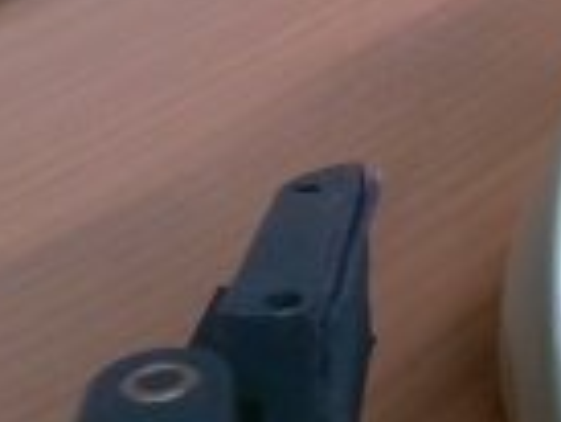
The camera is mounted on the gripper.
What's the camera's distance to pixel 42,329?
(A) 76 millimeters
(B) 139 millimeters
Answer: B
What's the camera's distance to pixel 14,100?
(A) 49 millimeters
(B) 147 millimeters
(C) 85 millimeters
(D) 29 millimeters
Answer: B
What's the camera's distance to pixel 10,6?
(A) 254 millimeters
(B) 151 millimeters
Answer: B
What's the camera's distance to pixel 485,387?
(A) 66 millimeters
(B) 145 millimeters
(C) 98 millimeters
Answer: B
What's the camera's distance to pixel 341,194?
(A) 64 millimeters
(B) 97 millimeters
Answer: B
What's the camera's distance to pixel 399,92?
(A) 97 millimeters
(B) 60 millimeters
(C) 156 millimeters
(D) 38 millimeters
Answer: C
